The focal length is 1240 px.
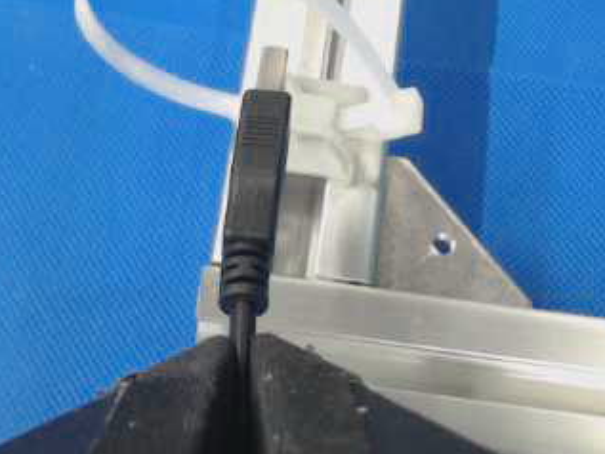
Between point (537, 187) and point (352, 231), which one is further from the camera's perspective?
point (537, 187)

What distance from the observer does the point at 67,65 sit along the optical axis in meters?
0.267

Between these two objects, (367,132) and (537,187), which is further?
(537,187)

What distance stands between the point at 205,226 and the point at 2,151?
45 millimetres

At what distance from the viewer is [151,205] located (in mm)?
253

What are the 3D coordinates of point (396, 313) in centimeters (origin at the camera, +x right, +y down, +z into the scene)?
(1.6, 1.5, 21.7)

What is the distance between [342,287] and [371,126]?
1.17 inches

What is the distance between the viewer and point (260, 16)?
0.803ft

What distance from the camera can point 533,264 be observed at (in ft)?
0.820

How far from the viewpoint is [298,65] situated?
0.238 meters

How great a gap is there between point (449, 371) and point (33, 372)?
0.261 ft

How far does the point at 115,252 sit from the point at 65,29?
56mm

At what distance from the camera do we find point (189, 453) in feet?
0.342

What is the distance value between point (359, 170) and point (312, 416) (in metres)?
0.115

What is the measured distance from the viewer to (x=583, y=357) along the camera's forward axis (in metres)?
0.213

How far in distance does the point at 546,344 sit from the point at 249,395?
0.311 feet

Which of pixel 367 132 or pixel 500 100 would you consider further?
pixel 500 100

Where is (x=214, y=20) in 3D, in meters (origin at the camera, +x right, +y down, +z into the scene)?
(-0.019, -0.045, 0.275)

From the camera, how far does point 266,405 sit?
0.122 metres

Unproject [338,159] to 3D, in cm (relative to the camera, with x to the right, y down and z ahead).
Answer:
(0.6, -1.2, 22.5)

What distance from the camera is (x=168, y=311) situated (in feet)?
0.796
